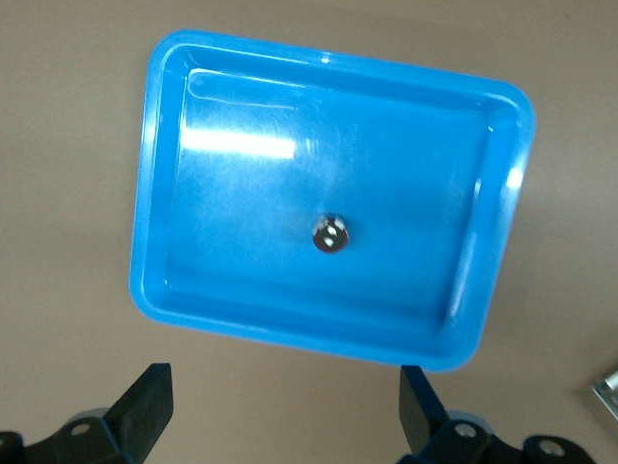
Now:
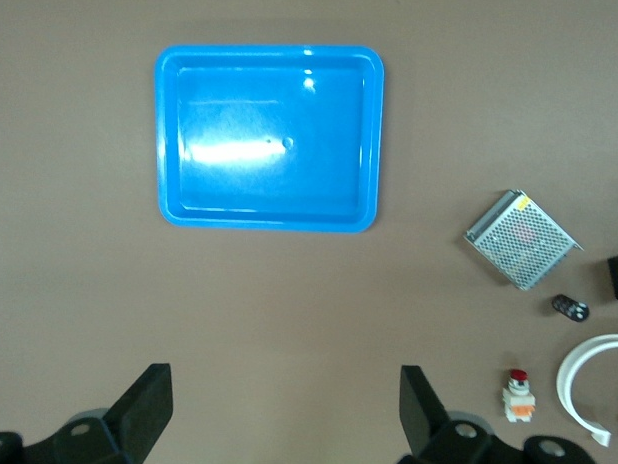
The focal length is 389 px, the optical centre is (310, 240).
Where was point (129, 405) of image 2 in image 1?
on the gripper
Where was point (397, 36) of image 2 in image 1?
[555, 72]
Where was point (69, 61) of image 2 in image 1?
[1, 25]
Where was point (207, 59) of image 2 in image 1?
[239, 62]
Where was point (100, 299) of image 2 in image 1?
[20, 404]
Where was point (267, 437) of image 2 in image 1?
out of view
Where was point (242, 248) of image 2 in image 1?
[253, 361]
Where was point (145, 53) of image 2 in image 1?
[135, 34]
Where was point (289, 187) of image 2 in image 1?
[341, 282]
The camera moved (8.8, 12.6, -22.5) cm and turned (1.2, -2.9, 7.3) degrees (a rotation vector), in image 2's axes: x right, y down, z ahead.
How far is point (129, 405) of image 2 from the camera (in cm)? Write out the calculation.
Same point in image 1: it moves with the camera, so can't triangulate
Depth by eye ≈ 11.8 cm
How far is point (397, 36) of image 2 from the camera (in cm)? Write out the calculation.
Same point in image 1: (555, 72)
Lens distortion: small
With the camera's turn undone = (555, 72) rotated by (-1.2, 2.9, -7.3) degrees = (557, 45)
Parallax in x = 557 − 397 = 160 px
Pixels from centre = 557 − 310 = 247 px
Depth = (focal length × move right − pixels from centre × move ahead) / parallax = (389 × 8.8 − 247 × (-22.5)) / 160 = (3423.2 − (-5557.5)) / 160 = 8980.7 / 160 = 56.1 cm
